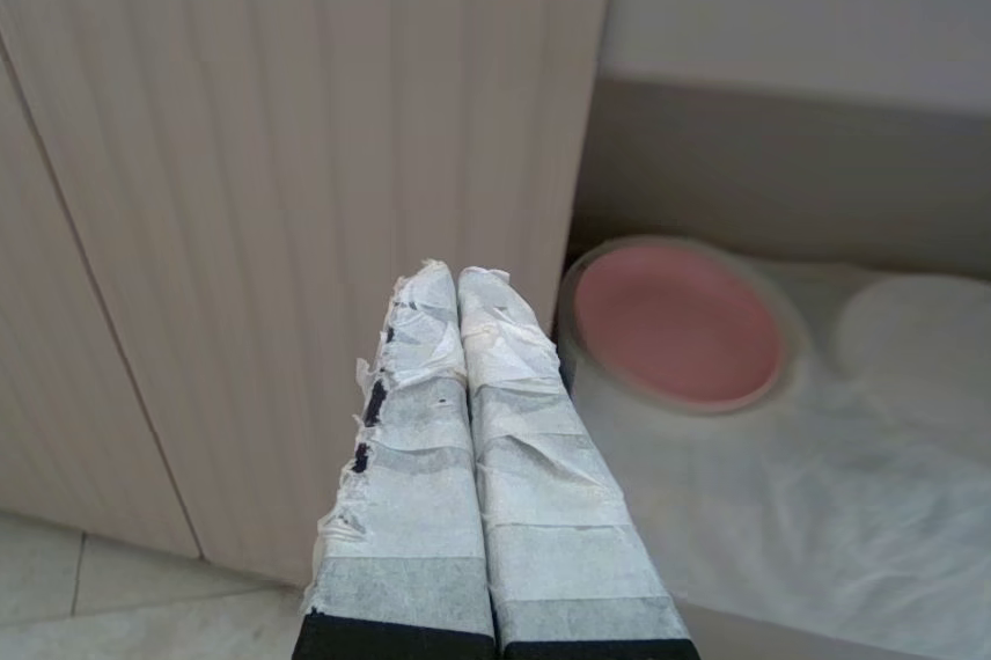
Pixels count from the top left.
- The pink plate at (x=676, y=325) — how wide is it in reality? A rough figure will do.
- 8 inches
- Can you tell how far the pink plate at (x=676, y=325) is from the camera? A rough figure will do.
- 30 inches
